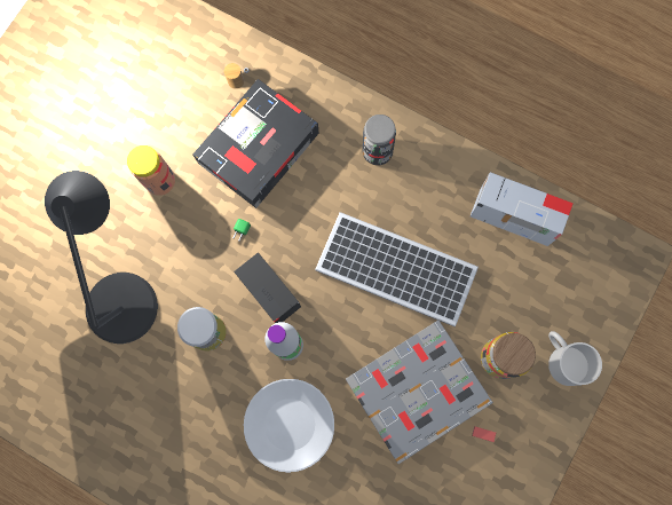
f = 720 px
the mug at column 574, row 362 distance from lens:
4.6 ft.
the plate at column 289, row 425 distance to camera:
4.6 ft.
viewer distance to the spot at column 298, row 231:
4.8 ft.
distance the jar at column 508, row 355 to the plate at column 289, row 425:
1.4 ft.
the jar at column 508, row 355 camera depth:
4.2 ft.
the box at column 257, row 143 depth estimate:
4.8 ft.
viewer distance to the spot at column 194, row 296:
4.8 ft.
